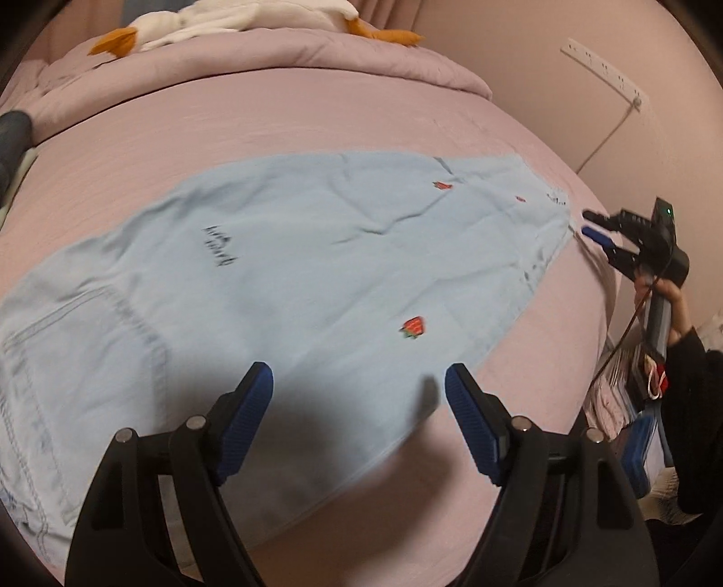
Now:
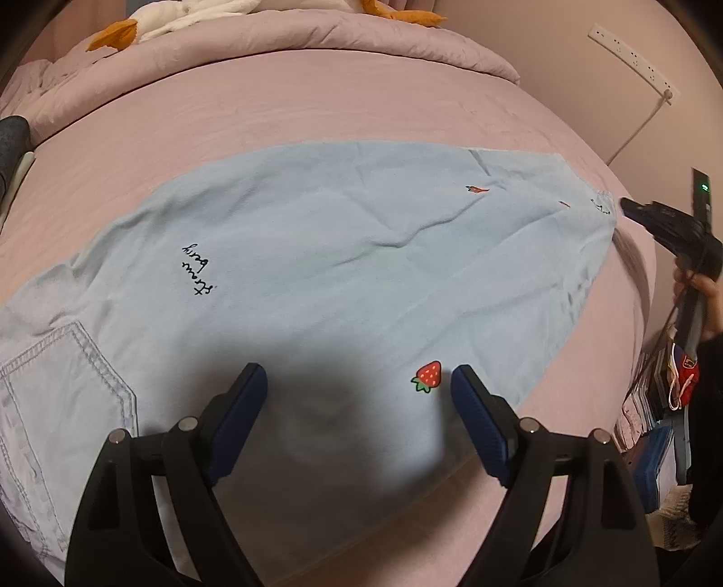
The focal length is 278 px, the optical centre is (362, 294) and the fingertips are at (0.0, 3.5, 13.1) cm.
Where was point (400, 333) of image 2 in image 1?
[387, 293]
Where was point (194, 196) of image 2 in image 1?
[215, 189]
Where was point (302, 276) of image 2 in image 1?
[306, 252]
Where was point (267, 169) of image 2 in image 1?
[273, 171]
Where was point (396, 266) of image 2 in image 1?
[380, 246]
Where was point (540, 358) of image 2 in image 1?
[504, 317]
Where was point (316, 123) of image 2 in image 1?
[310, 136]
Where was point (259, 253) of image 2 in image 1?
[271, 235]
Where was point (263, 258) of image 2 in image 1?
[274, 238]
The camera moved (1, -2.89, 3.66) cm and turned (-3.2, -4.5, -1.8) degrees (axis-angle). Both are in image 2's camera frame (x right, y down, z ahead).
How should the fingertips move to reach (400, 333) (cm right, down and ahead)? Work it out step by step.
In image 1: (387, 293)
Lens distortion: small
With the camera's turn undone = (387, 293) rotated by (3.2, 4.5, 1.8) degrees = (410, 279)
Disparity in y = 279 - 333 = -54 px
Pixels from centre = 279 - 294 = -15 px
Depth = (focal length * move down - pixels from centre * move ahead) / disparity = (278 * (-2.89) - (-15) * 3.66) / (-54) = (-803.42 - (-54.9)) / (-54) = -748.52 / (-54) = 13.9 cm
Right of the camera = (x - centre x) * depth / focal length = (400 - 362) * 13.9 / 278 = 1.9 cm
Down from the camera = (y - centre y) * depth / focal length = (333 - 294) * 13.9 / 278 = 2.0 cm
Offset = (right, down, depth) - fingertips = (1.9, 2.0, 13.9) - (0.0, 3.5, 13.1) = (1.9, -1.5, 0.8) cm
If I closed now, would that point be between the fingertips? maybe
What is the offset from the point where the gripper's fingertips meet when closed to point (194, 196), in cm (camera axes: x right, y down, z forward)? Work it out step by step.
In image 1: (215, 189)
Lens distortion: too large to triangulate
Estimated depth ≈ 13.8 cm
Right of the camera ≈ -10.1 cm
Down from the camera ≈ -6.0 cm
Offset = (right, down, depth) - fingertips = (-10.1, -6.0, 13.8) - (0.0, 3.5, 13.1) = (-10.1, -9.5, 0.7) cm
If I closed now, would that point be between the fingertips? no
